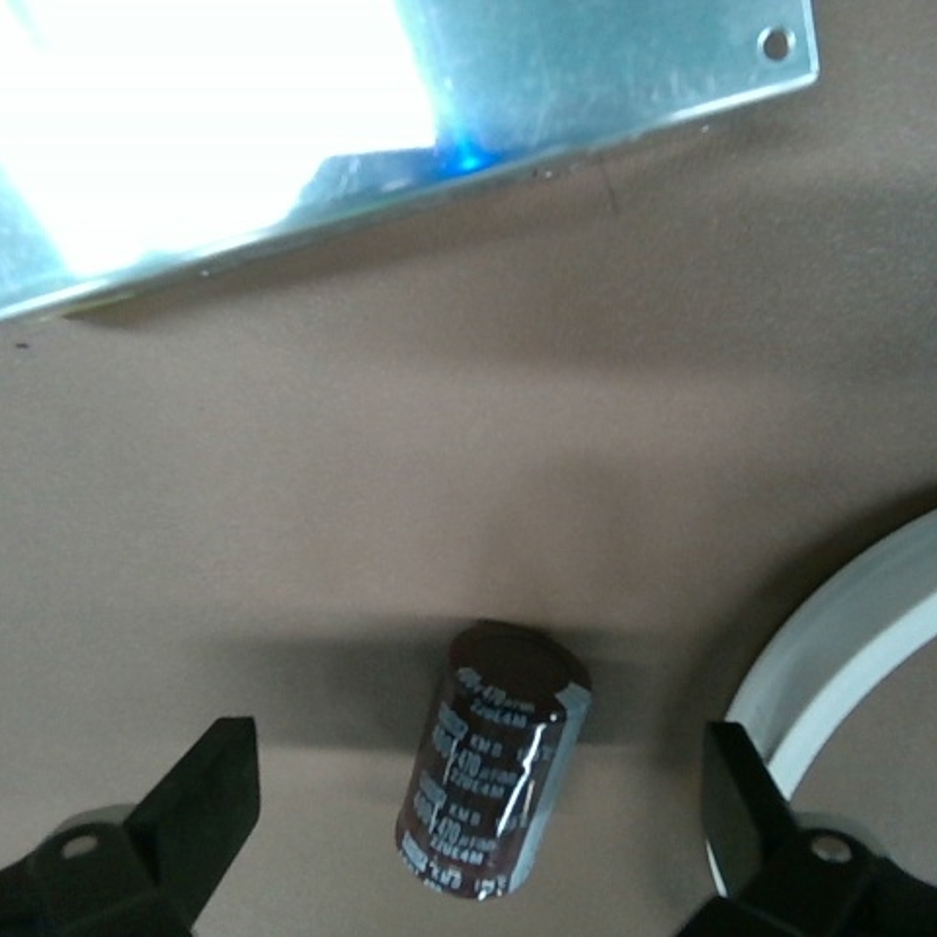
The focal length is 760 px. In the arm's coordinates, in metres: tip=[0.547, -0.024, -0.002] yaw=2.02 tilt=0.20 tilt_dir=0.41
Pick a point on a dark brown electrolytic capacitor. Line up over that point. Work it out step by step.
Dark brown electrolytic capacitor: pixel (510, 707)
Where the gripper would land: (480, 762)
Gap right in the image ~ 0.008 m
Gap up in the image ~ 0.026 m
Image right, in the arm's axes = (cos(yaw), sin(yaw)) = (cos(2.02), sin(2.02)) = (-0.434, 0.901)
Image up, in the arm's axes = (-sin(yaw), cos(yaw)) = (-0.901, -0.434)
Move = gap right * image right + gap up * image up = 0.008 * (-0.434, 0.901) + 0.026 * (-0.901, -0.434) = (-0.027, -0.004) m
New position = tip + move = (0.547, -0.024) + (-0.027, -0.004) = (0.520, -0.028) m
Length of the move = sqrt((-0.027)**2 + (-0.004)**2) = 0.027 m
Lined up before moving (within 0.02 m)? 0.027 >= 0.02, so no
